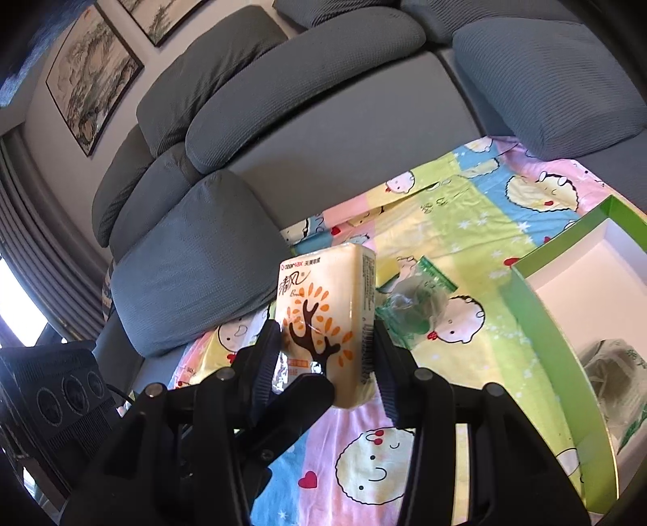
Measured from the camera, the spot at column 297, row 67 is 44 centimeters away.
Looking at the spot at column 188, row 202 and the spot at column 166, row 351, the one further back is the spot at column 166, row 351.
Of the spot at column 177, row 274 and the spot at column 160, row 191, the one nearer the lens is the spot at column 177, row 274.
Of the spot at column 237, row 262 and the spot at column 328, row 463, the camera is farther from the spot at column 237, row 262.
